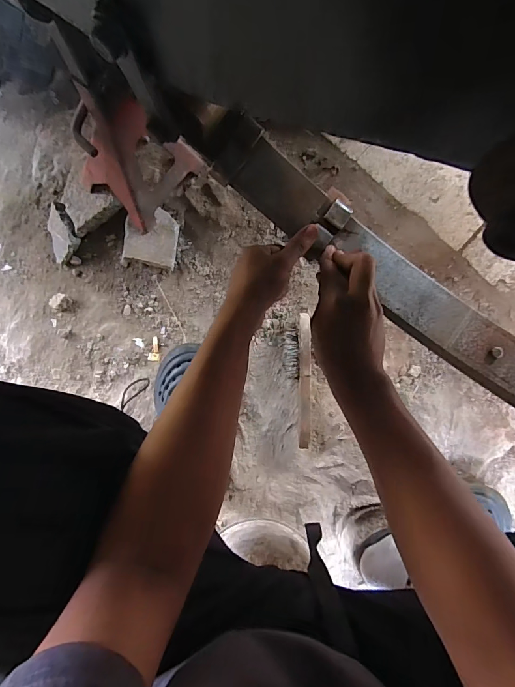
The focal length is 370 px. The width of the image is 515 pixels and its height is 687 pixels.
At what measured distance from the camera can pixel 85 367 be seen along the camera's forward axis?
72.8cm

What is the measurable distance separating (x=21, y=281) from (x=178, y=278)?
12.96 inches

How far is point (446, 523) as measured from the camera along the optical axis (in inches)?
11.78

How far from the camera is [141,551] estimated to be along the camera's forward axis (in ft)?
0.904

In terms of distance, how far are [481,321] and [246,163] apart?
0.338 m

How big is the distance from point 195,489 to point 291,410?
1.255 ft

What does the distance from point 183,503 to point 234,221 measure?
53.8 cm

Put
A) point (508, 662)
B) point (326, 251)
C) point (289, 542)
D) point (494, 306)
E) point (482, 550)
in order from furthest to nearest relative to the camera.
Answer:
point (494, 306), point (289, 542), point (326, 251), point (482, 550), point (508, 662)

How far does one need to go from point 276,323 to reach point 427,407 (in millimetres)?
318

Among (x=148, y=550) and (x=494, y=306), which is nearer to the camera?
(x=148, y=550)

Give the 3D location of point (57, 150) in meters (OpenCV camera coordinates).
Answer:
(-0.411, -0.397, 0.755)

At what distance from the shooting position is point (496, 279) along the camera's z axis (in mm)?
700

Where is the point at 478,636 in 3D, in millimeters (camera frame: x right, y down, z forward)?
(156, 208, 261)

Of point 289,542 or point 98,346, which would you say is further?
point 98,346

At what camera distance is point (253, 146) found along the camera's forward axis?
404 millimetres

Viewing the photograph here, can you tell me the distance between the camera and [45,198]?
765mm

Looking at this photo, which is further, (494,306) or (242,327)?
(494,306)

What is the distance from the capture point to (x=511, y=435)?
2.118 ft

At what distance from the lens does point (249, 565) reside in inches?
18.05

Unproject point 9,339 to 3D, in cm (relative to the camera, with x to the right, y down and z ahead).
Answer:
(-49.8, -0.9, 73.9)

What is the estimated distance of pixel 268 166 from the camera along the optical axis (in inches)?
16.39

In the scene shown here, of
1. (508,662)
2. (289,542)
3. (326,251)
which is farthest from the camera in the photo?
(289,542)

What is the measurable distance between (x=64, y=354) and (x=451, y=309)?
2.240ft
